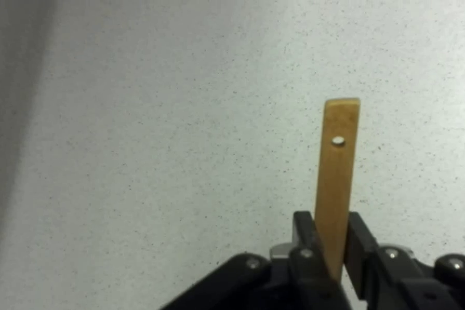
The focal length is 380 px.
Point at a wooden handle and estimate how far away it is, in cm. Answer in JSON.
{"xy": [339, 121], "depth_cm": 14.1}
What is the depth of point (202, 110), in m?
0.410
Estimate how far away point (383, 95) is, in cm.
35.0
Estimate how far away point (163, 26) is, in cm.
46.1
